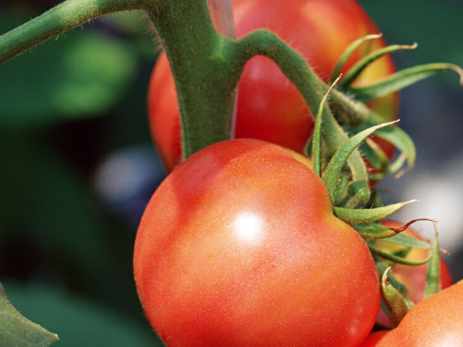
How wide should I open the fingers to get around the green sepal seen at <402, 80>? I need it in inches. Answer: 0.2 inches
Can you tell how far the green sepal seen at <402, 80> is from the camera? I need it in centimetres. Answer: 31.8 centimetres
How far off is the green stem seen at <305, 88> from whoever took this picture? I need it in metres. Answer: 0.279 metres
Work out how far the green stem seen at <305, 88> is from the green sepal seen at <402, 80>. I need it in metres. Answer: 0.049 metres
